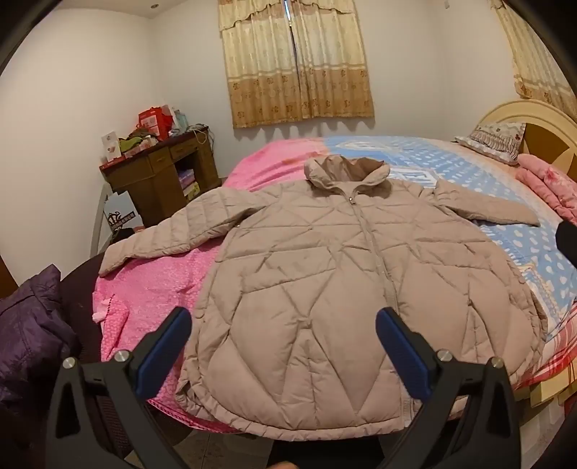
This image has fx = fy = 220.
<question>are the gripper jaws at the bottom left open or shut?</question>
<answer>They're open, with nothing held between them.</answer>
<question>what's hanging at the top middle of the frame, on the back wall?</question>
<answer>It's a set of yellowish curtains with a patterned valance.</answer>
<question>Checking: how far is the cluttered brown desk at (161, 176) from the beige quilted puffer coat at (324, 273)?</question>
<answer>roughly 161 cm</answer>
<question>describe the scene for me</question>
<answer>It's a bedroom with a big beige quilted coat laid across a bed with pink and blue patterned bedding. A small brown wooden desk with assorted items on it stands by the wall at the back left, and something dark and puffy sits at the left edge. Two black grippers with blue pads reach in from the bottom.</answer>
